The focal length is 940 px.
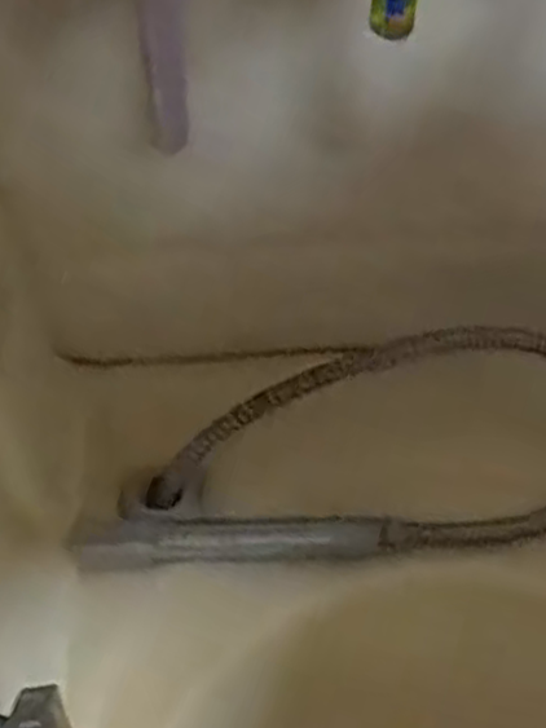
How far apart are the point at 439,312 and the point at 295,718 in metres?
0.276

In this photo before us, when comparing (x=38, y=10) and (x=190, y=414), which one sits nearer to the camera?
(x=38, y=10)

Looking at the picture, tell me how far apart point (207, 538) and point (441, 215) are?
0.767 ft

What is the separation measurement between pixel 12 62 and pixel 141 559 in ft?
0.853

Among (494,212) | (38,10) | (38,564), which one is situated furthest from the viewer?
(494,212)

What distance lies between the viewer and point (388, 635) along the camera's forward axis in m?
0.548

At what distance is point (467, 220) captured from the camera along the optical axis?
1.855ft

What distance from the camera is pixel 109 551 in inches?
20.68

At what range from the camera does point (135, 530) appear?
53.3 cm

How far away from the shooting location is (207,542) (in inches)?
20.90

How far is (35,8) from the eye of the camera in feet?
1.423

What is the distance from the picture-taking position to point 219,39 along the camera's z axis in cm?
47.7

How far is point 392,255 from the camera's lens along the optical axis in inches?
23.12

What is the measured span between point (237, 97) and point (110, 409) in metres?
0.220

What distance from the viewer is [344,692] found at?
1.826ft

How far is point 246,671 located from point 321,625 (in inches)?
2.12

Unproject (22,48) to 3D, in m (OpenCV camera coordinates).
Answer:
(-0.112, -0.141, 0.455)

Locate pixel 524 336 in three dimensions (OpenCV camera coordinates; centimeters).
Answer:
(15.5, -1.6, 57.3)

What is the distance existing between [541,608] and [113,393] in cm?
30.0

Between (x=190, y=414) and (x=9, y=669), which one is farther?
(x=190, y=414)

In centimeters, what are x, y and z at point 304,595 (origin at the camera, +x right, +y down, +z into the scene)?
(1.8, 13.7, 54.3)

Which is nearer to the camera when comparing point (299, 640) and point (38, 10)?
point (38, 10)

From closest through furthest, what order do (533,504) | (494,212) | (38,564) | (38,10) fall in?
(38,10), (38,564), (494,212), (533,504)
